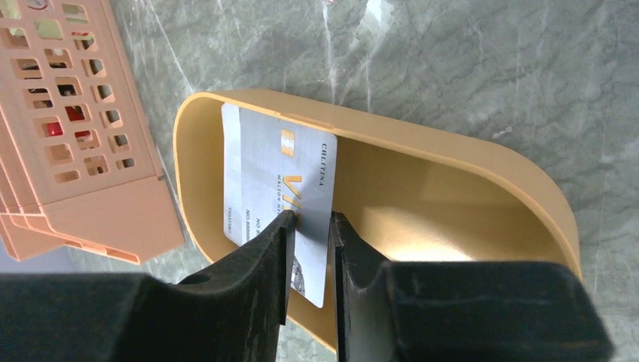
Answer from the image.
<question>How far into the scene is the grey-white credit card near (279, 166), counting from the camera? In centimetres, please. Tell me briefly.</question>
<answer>I'd estimate 15.2 centimeters.</answer>
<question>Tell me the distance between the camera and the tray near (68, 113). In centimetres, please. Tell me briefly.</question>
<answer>I'd say 25.8 centimeters.</answer>
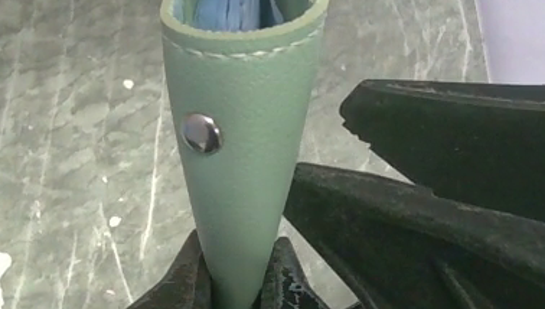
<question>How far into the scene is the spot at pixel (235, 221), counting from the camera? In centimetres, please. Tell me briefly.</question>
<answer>I'd estimate 9.8 centimeters.</answer>
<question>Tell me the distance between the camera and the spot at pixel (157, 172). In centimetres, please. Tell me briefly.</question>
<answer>I'd say 44.4 centimeters.</answer>
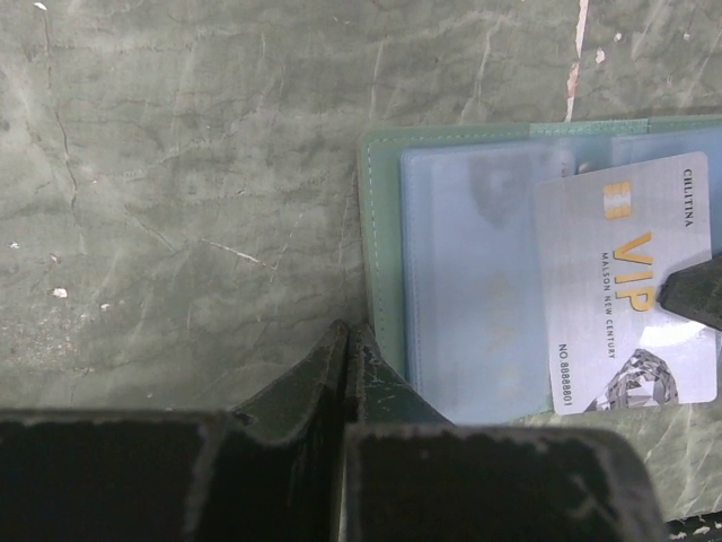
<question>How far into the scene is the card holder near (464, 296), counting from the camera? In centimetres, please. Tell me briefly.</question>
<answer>I'd estimate 15.1 centimeters.</answer>
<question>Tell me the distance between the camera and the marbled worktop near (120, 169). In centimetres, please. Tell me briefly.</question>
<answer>I'd say 12.5 centimeters.</answer>
